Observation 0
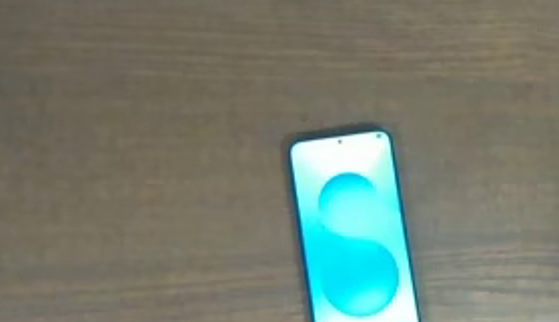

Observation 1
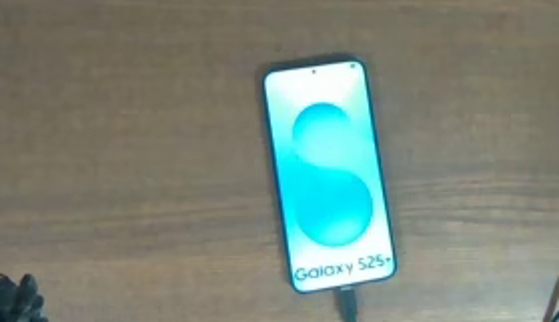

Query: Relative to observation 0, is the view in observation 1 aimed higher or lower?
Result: lower
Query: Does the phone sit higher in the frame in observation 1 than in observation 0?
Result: yes
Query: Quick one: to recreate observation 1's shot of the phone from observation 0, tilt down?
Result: yes
